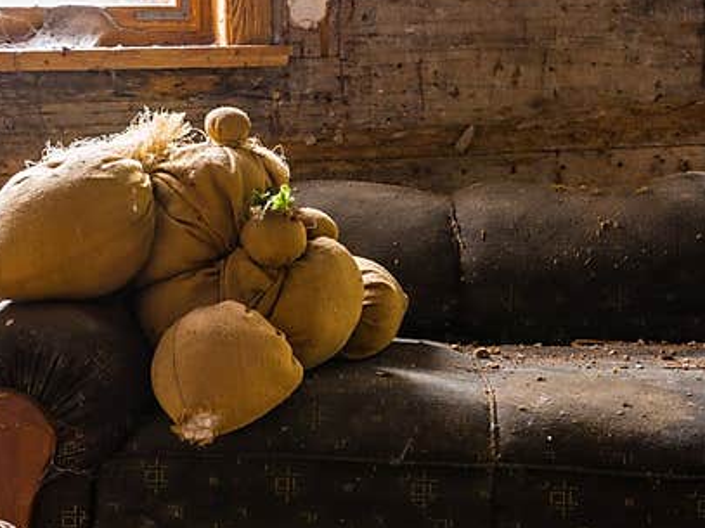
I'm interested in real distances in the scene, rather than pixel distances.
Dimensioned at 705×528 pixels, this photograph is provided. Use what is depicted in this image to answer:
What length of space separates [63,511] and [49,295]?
1.11 ft

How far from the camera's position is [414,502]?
1.97 m

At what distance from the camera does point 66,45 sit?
2.96 meters

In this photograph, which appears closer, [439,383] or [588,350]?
[439,383]

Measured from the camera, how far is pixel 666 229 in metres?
2.69

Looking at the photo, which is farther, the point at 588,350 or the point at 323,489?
the point at 588,350

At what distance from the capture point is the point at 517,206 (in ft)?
9.01

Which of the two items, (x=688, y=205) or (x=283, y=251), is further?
(x=688, y=205)

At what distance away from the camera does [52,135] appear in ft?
9.62

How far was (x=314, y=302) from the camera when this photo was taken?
209 cm

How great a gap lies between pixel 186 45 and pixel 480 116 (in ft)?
2.32

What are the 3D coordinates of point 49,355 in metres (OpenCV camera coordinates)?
(-0.45, 0.14, 1.94)

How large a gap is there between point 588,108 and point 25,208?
5.21 feet

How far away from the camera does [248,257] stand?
211cm

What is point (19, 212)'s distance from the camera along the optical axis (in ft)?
6.64

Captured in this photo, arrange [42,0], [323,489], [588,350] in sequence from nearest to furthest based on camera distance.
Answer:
1. [323,489]
2. [588,350]
3. [42,0]

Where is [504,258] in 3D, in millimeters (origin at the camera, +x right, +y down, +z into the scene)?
(308, -10, 2676)

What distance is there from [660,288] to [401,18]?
89 cm

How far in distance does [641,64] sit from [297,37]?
82 cm

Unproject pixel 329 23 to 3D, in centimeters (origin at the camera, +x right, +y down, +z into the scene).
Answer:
(-5, -55, 304)

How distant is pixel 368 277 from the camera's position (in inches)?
92.0

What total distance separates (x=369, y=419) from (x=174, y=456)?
302 millimetres

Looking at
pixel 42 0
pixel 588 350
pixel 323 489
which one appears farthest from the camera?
pixel 42 0
